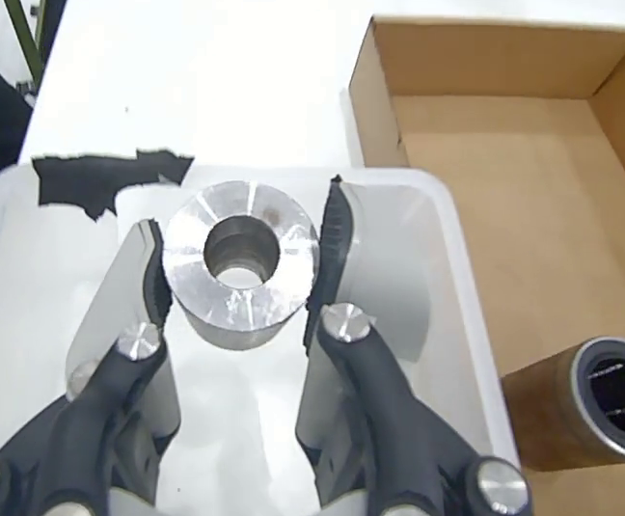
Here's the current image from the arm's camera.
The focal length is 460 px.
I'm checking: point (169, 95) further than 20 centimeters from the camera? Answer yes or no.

Yes.

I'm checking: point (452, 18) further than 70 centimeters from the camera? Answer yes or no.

No.

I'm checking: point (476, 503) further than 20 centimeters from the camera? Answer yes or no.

No.

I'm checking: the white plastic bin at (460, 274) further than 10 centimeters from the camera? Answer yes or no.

Yes.

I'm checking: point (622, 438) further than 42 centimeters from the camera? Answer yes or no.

No.

